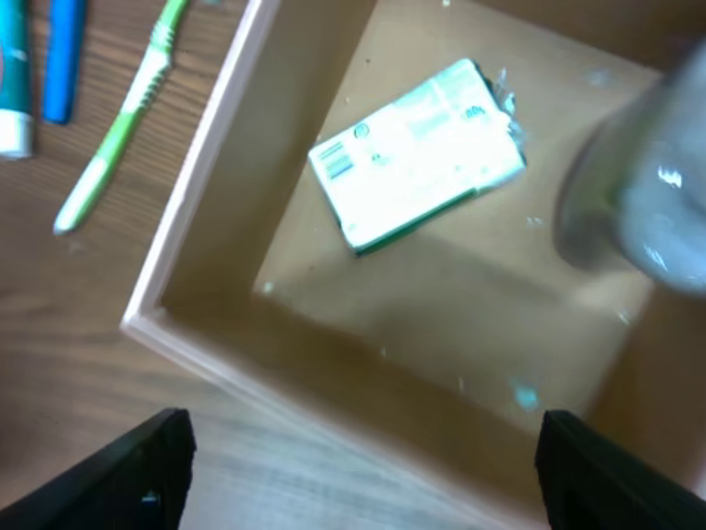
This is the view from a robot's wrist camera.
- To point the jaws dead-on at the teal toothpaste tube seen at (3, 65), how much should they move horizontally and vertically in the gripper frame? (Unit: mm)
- Shift 201 millimetres left and 62 millimetres up.
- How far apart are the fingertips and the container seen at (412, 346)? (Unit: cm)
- I'd put it at 15.4 centimetres.
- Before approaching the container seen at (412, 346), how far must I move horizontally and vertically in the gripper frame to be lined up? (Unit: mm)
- Move 27 millimetres right and 70 millimetres down.
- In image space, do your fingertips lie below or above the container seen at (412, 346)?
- The fingertips appear below the container seen at (412, 346) in the picture.
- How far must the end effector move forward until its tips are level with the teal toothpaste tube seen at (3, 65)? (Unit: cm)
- 21.5 centimetres more.
